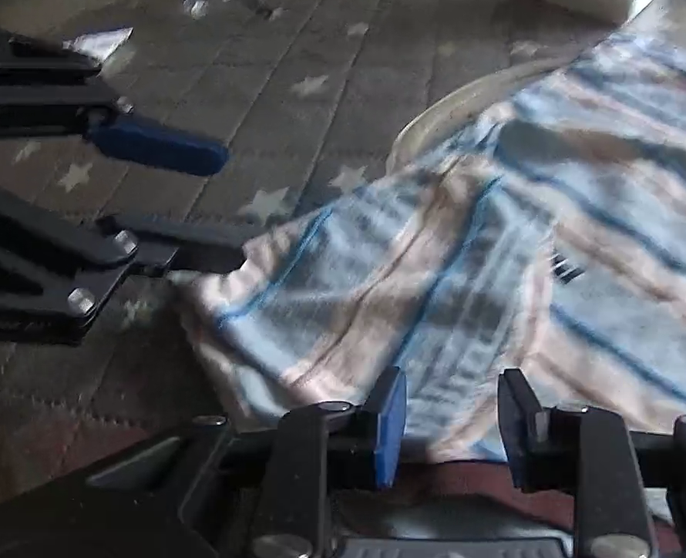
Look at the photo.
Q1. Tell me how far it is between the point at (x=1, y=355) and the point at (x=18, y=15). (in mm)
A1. About 3798 millimetres.

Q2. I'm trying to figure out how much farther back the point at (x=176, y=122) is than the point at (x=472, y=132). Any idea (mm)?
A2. About 49 millimetres.

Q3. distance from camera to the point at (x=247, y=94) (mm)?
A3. About 351 millimetres.

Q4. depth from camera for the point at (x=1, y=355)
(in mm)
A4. About 217 millimetres.

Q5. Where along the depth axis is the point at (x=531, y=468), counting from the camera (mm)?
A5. About 90 millimetres.

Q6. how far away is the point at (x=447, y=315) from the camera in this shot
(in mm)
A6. About 203 millimetres.

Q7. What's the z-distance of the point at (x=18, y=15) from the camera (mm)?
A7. About 2981 millimetres.

